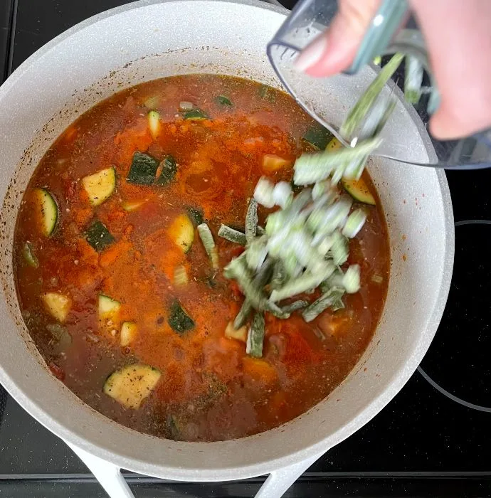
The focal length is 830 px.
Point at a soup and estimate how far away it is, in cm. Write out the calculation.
Location: (162, 271)
Endpoints: (117, 94), (247, 433)
Size in the image = √((247 − 117)² + (433 − 94)²) = 363 px
Physical size ≈ 23.8 cm
Depth = focal length × physical size ÷ size in the image = 830 × 23.8 ÷ 363 = 54.4 cm
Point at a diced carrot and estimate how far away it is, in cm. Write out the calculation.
Location: (259, 370)
Endpoints: (242, 360), (276, 378)
Size in the image = √((276 − 242)² + (378 − 360)²) = 38 px
Physical size ≈ 2.5 cm
Depth = focal length × physical size ÷ size in the image = 830 × 2.5 ÷ 38 = 54.6 cm
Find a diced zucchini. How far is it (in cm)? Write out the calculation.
Location: (132, 384)
Endpoints: (104, 393), (160, 372)
Size in the image = √((160 − 104)² + (393 − 372)²) = 60 px
Physical size ≈ 3.8 cm
Depth = focal length × physical size ÷ size in the image = 830 × 3.8 ÷ 60 = 52.6 cm
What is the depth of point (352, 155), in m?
0.47
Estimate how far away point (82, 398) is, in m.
0.52
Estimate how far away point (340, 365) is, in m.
0.53
